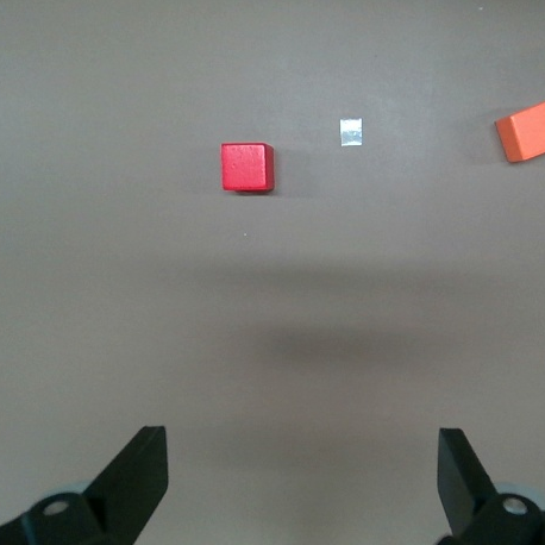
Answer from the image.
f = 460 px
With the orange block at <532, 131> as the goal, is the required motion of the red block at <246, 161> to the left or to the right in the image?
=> right
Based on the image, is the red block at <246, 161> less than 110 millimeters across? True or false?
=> true
